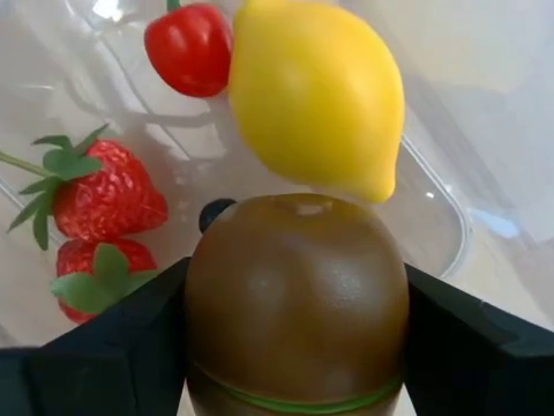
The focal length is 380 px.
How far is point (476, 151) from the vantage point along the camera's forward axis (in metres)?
0.135

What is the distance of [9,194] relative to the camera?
13.3cm

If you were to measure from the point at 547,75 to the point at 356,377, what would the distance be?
0.122 m

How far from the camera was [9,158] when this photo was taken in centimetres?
13.0

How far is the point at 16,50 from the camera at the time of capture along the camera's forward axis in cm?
12.1

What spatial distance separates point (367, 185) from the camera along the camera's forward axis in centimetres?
10.3

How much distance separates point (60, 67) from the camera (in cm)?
12.3

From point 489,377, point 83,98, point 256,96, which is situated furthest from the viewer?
point 83,98

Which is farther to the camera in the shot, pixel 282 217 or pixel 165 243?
pixel 165 243

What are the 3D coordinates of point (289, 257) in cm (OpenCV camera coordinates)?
(0.2, 0.9, 7.1)

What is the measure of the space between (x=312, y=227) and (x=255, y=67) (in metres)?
0.044

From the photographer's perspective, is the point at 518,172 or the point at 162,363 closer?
the point at 162,363

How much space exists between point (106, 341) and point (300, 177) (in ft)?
0.208

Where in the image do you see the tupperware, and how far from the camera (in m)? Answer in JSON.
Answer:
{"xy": [434, 198], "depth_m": 0.138}

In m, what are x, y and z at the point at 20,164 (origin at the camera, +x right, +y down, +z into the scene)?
(-0.094, -0.016, 0.131)

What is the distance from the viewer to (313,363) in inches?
2.69

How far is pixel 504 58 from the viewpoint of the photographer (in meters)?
0.128

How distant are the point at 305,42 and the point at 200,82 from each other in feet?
0.115
